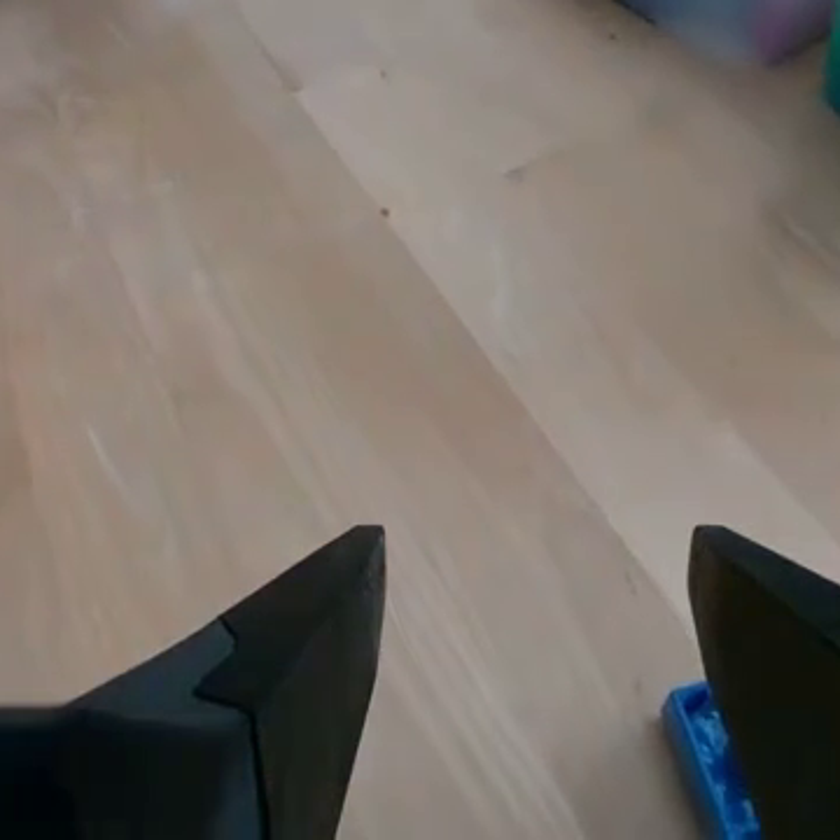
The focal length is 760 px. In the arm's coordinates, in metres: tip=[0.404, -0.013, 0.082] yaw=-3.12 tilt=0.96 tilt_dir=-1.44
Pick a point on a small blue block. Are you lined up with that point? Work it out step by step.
Small blue block: at (691, 715)
Where the gripper would land if lowered vertically: (568, 704)
Offset right in the picture ≈ 0.027 m
Offset up in the picture ≈ -0.006 m
Picture right, in the arm's axes = (cos(yaw), sin(yaw)) = (cos(-3.12), sin(-3.12)) = (-1.000, -0.022)
Picture up, in the arm's axes = (-sin(yaw), cos(yaw)) = (0.022, -1.000)
Move = offset right * picture right + offset up * picture up = 0.027 * (-1.000, -0.022) + (-0.006) * (0.022, -1.000) = (-0.027, 0.005) m
Goal = tip + move = (0.404, -0.013) + (-0.027, 0.005) = (0.377, -0.008) m
Distance to move = sqrt((-0.027)^2 + 0.005^2) = 0.027 m
Lined up (within 0.02 m)? 0.027 >= 0.02, so no
